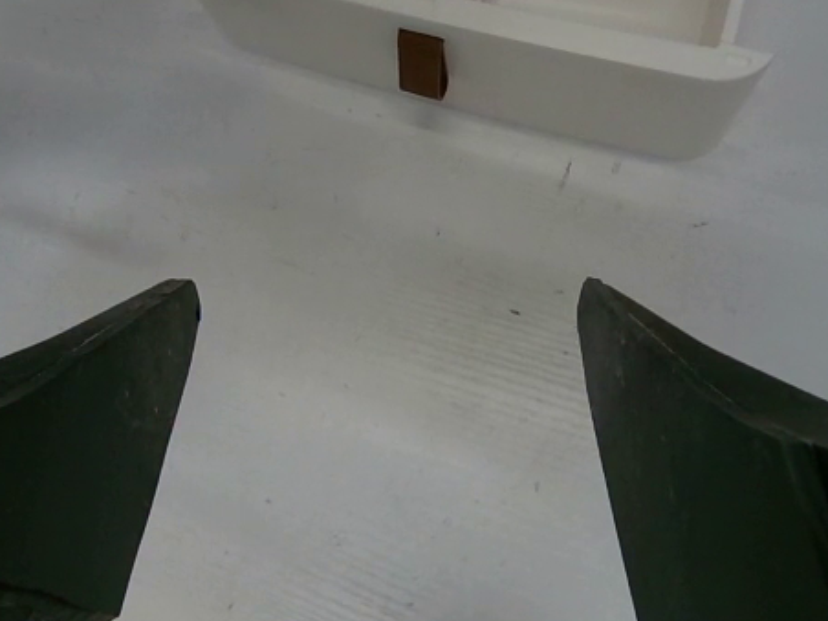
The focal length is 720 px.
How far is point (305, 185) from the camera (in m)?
0.354
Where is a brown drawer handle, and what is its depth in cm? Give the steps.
Location: (422, 52)
Endpoints: (398, 65), (446, 65)
Apparent span = 446 − 398 = 48 px
Real span ≈ 2.2 cm
Depth = focal length × real span / apparent span = 720 × 2.2 / 48 = 33.0 cm
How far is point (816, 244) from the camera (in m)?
0.312
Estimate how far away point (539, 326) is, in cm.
31.7
